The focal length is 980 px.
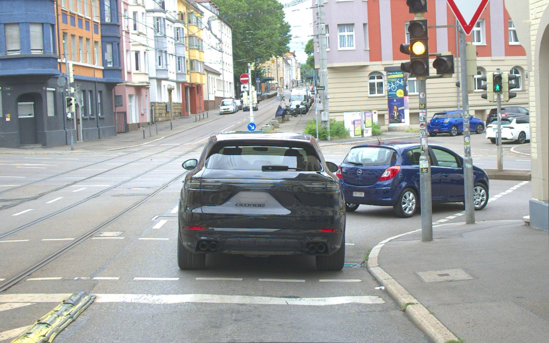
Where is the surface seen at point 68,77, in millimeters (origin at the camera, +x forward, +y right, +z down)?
(56621, -11810, -5223)

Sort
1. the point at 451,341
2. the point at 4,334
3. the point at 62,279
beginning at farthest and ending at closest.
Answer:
the point at 62,279 > the point at 4,334 > the point at 451,341

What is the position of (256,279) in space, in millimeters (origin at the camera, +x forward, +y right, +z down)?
(11042, -178, 1248)

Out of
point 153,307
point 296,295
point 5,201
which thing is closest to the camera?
point 153,307

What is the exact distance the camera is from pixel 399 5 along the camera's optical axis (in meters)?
67.4

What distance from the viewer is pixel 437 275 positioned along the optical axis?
10985 mm

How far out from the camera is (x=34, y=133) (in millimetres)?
57292

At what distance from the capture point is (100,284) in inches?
419

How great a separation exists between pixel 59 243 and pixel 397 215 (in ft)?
25.2

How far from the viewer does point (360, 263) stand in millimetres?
12887

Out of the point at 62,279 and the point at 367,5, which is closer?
the point at 62,279

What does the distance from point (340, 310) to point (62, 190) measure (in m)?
17.8

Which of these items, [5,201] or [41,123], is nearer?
[5,201]

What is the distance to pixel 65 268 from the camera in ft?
38.9

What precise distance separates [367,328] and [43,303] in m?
3.18

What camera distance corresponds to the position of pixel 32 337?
25.0 ft

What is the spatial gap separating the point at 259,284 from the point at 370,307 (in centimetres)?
188

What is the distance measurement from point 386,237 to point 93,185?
1381 cm

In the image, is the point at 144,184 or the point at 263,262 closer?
the point at 263,262

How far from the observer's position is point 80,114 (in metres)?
55.9

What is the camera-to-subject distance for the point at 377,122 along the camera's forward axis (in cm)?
5803

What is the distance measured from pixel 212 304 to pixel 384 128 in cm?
4992

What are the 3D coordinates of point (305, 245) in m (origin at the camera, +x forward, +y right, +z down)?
(10.59, 0.36, 0.84)
